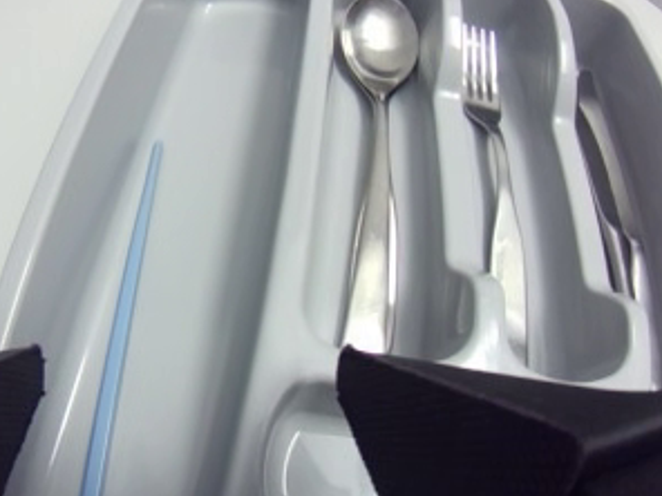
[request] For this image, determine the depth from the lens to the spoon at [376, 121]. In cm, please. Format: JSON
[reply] {"answer_cm": 23.3}
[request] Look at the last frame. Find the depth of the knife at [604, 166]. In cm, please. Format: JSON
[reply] {"answer_cm": 25.4}
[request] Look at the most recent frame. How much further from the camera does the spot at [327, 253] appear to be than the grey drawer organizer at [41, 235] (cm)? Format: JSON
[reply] {"answer_cm": 6.3}
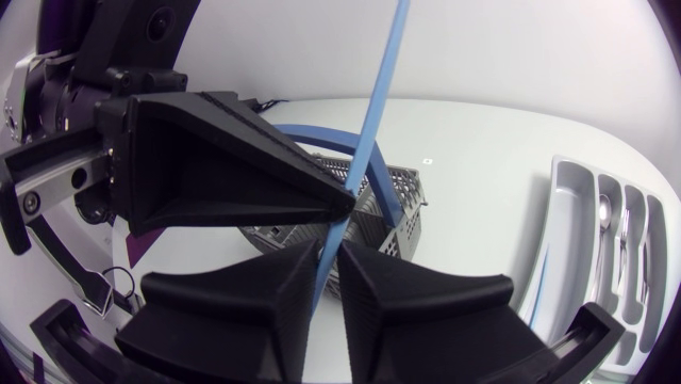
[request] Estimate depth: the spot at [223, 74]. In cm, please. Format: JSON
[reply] {"answer_cm": 119.0}
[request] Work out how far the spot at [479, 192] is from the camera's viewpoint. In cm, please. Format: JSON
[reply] {"answer_cm": 34.4}
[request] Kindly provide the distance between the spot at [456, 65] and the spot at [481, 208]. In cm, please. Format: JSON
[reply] {"answer_cm": 39.9}
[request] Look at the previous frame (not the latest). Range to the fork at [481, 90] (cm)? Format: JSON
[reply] {"answer_cm": 26.2}
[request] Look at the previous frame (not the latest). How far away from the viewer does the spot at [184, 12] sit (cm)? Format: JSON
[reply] {"answer_cm": 25.6}
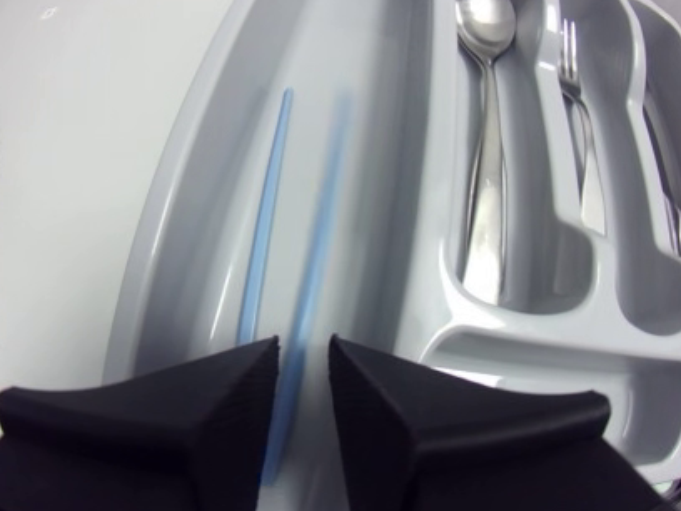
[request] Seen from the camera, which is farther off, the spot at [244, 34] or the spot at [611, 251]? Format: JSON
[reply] {"answer": "spot at [244, 34]"}
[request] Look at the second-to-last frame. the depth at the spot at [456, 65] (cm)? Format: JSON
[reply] {"answer_cm": 51.4}
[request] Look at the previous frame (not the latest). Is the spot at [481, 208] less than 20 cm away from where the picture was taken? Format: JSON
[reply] {"answer": false}
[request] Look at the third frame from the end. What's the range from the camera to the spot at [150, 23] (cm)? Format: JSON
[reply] {"answer_cm": 20.9}
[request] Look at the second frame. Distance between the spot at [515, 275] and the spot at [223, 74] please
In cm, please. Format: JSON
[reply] {"answer_cm": 147.7}
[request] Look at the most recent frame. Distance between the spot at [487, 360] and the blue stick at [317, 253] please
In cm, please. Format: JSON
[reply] {"answer_cm": 7.8}
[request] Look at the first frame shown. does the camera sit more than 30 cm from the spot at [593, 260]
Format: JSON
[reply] {"answer": false}
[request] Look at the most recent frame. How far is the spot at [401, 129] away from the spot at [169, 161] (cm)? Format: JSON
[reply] {"answer_cm": 10.5}
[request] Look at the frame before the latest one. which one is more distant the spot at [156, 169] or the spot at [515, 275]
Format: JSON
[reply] {"answer": "spot at [515, 275]"}
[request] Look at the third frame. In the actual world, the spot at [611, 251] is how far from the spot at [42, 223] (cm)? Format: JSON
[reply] {"answer_cm": 25.5}
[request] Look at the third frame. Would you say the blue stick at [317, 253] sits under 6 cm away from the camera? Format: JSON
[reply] {"answer": false}
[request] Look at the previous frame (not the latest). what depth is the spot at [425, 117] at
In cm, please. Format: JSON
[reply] {"answer_cm": 55.9}
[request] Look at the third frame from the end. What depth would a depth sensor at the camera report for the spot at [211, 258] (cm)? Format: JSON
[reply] {"answer_cm": 19.8}
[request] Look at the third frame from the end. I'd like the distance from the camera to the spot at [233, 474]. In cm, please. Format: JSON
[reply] {"answer_cm": 12.3}
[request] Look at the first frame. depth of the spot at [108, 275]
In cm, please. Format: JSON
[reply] {"answer_cm": 18.5}
